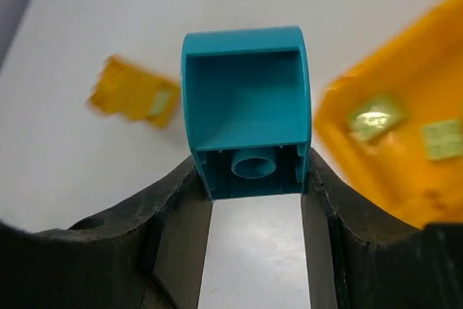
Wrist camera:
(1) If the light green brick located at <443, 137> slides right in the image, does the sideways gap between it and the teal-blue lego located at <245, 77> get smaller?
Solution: no
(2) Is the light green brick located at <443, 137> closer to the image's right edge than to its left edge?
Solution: yes
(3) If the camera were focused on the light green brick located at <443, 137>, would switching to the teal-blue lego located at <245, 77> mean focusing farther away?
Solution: no
